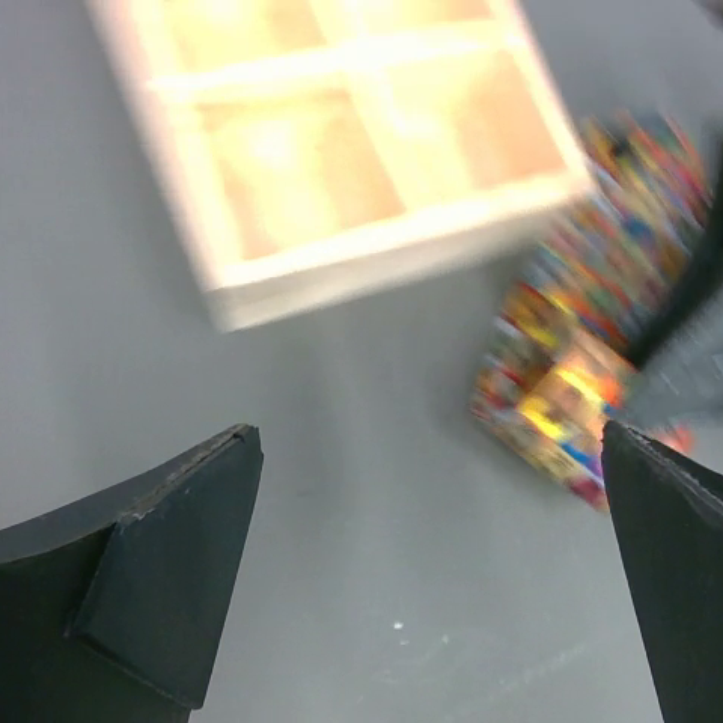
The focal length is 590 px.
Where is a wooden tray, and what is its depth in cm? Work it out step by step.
Position in the image: (348, 146)
Opposite edges: (156, 167), (536, 55)
Apparent size = sqrt((536 - 156)**2 + (167 - 55)**2) = 396 px
Real size ~ 17.5 cm
Distance from the camera = focal length * real size / apparent size = 590 * 17.5 / 396 = 26.1 cm
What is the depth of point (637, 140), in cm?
32.6
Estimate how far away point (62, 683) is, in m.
0.07
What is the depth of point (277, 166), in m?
0.27
